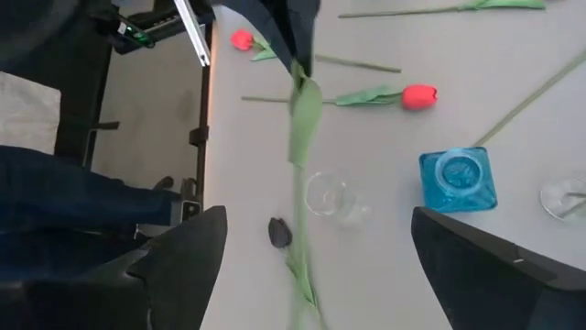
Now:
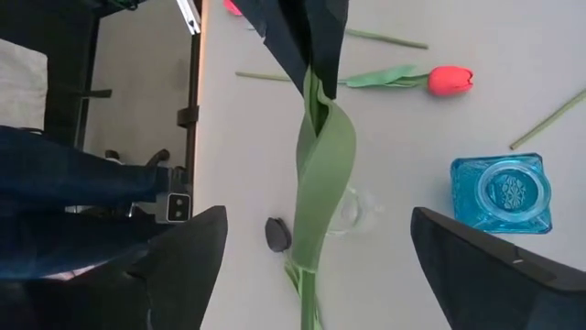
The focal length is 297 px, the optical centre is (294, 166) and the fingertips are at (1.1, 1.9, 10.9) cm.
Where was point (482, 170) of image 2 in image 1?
[437, 158]
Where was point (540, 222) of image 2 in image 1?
[487, 198]
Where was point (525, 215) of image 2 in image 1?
[472, 190]
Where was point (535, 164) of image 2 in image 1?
[477, 152]
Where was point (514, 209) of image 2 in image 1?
[463, 186]
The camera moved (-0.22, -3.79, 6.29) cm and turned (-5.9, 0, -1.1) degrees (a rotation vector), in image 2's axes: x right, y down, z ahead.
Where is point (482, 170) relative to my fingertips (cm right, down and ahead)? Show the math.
Match in image 1: (437, 158)
Lens distortion: small
With the camera's turn undone = (437, 158) rotated by (5.9, 0, 1.1) degrees = (439, 130)
Disparity in x = 439 − 482 = -43 px
Pixels from centre = 439 − 294 = 145 px
Depth = (focal length × move right − pixels from centre × move ahead) ÷ disparity = (297 × (-0.22) − 145 × 6.29) ÷ (-43) = (-65.34 − 912.05) ÷ (-43) = -977.39 ÷ (-43) = 22.7 cm
Right of the camera = (x − centre x) × depth ÷ focal length = (482 − 294) × 22.7 ÷ 297 = 14.4 cm
Down from the camera = (y − centre y) × depth ÷ focal length = (170 − 166) × 22.7 ÷ 297 = 0.3 cm
Offset = (right, down, depth) − fingertips = (14.4, 0.3, 22.7) − (1.1, 1.9, 10.9) = (13.3, -1.6, 11.8) cm
Is that point where the fingertips would close? no
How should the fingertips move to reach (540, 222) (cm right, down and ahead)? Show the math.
Match in image 1: (487, 198)
Lens distortion: small
With the camera's turn undone = (487, 198) rotated by (5.9, 0, 1.1) degrees = (485, 171)
Disparity in x = 485 − 540 = -55 px
Pixels from centre = 485 − 294 = 191 px
Depth = (focal length × move right − pixels from centre × move ahead) ÷ disparity = (297 × (-0.22) − 191 × 6.29) ÷ (-55) = (-65.34 − 1201.39) ÷ (-55) = -1266.73 ÷ (-55) = 23.0 cm
Right of the camera ≈ 19.4 cm
Down from the camera ≈ 4.4 cm
Offset = (right, down, depth) − fingertips = (19.4, 4.4, 23.0) − (1.1, 1.9, 10.9) = (18.3, 2.5, 12.1) cm
Is that point where the fingertips would close? no
